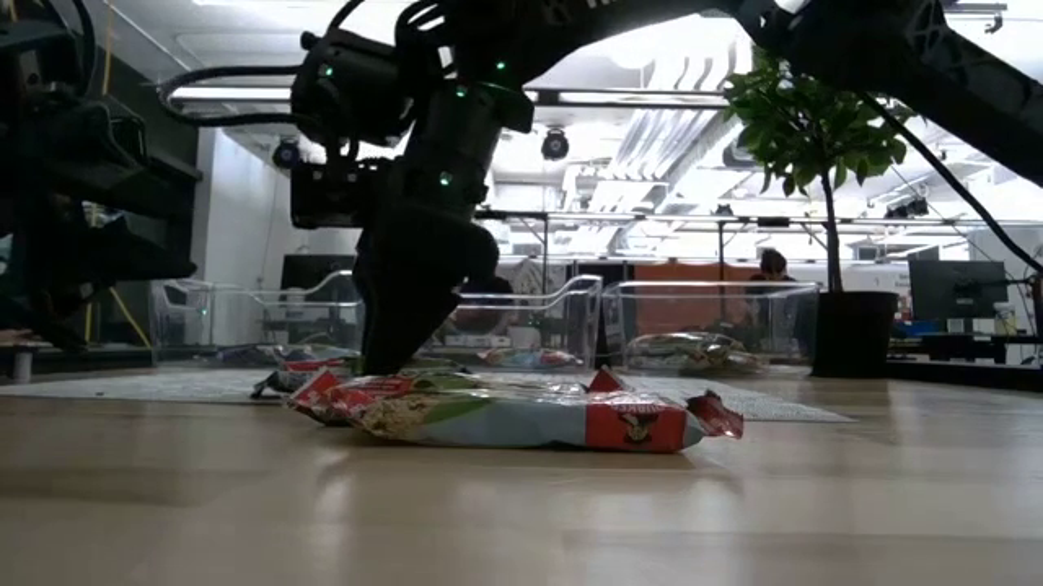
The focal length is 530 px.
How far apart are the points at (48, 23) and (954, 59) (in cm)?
53.7
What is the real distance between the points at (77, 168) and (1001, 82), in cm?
56.4
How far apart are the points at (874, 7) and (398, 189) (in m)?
0.322
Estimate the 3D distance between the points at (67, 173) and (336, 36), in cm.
17.7
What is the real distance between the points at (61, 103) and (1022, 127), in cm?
58.4
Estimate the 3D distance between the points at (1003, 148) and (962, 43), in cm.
8.1
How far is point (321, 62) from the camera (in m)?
0.336
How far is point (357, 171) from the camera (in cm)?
29.8
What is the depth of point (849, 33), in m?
0.351
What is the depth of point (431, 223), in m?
0.259
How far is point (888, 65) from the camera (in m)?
0.363
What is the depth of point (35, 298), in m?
0.334
